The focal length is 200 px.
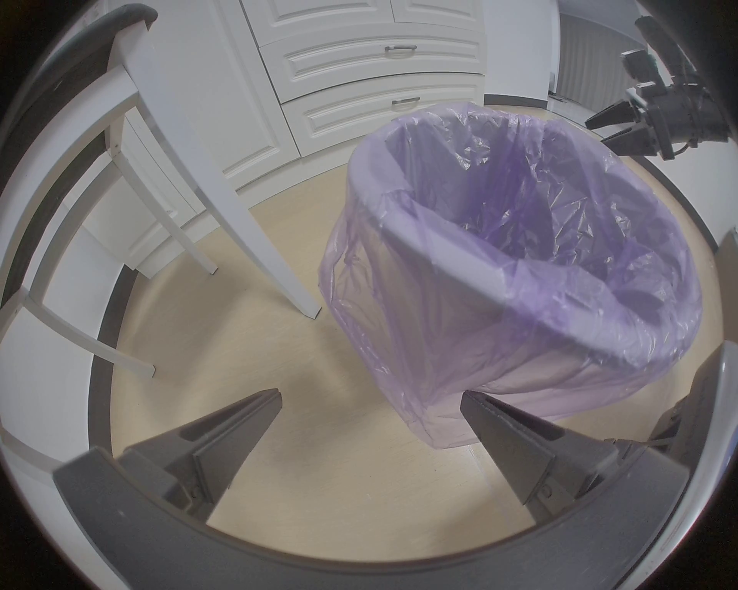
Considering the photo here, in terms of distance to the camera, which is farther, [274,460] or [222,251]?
[222,251]

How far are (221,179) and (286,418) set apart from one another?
305mm

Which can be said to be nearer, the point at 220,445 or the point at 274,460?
the point at 220,445

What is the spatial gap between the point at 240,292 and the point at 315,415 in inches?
12.31

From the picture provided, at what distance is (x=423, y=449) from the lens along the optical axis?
0.207m

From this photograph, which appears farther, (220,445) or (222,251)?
(222,251)

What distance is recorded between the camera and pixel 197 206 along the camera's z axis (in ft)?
1.632

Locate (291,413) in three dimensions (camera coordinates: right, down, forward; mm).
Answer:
(-113, 173, 254)

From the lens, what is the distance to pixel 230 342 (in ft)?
1.102

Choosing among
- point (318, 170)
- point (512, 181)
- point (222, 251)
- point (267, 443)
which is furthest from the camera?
point (318, 170)

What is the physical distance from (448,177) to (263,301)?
1.224 feet

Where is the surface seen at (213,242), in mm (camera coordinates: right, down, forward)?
(-523, -180, 554)

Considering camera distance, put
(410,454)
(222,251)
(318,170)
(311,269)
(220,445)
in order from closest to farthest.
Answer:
(220,445), (410,454), (311,269), (222,251), (318,170)

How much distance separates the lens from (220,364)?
31.4cm

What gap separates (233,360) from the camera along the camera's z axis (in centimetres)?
31.4

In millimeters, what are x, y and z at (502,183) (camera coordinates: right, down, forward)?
(127, -108, 151)

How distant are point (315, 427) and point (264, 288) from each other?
0.288m

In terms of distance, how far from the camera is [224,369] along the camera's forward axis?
12.09 inches

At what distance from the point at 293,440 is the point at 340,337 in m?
0.171

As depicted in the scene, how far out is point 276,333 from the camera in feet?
1.075

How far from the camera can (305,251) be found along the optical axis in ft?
1.398

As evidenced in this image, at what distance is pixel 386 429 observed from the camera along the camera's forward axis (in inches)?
8.95

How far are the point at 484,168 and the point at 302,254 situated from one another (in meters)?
0.375
